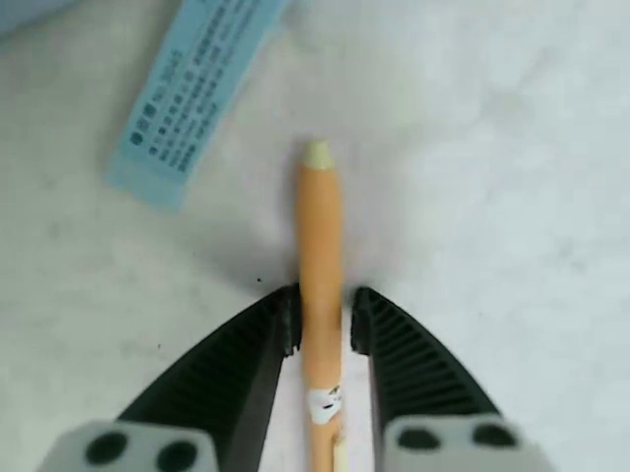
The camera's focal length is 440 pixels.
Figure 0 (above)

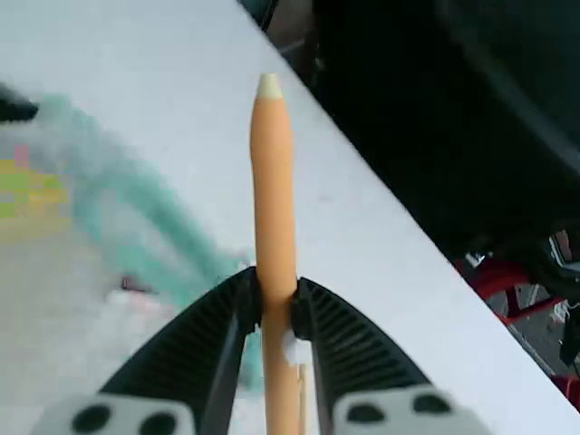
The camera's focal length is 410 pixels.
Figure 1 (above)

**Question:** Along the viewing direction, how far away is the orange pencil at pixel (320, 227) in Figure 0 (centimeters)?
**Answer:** It's roughly 11.7 centimeters from the lens.

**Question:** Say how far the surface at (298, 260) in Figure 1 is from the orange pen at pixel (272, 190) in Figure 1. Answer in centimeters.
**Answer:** Somewhere around 28.2 centimeters.

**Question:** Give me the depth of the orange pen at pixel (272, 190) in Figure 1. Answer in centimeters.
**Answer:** It's 12.2 centimeters away.

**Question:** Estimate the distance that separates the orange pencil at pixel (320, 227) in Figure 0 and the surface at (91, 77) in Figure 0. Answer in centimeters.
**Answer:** Straight line: 6.5 centimeters.

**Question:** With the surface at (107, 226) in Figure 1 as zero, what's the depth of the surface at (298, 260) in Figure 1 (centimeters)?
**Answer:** 7.3 centimeters farther.

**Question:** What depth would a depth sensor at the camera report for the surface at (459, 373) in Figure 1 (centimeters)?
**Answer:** I'd say 42.9 centimeters.

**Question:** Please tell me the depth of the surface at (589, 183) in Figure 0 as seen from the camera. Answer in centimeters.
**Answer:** I'd estimate 10.8 centimeters.

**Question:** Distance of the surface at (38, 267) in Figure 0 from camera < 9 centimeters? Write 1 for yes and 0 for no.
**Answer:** 0

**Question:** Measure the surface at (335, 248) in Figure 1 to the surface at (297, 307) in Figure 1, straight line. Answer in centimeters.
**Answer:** ~30.6 centimeters

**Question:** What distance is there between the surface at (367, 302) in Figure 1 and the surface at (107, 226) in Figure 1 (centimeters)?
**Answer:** Straight line: 25.3 centimeters.

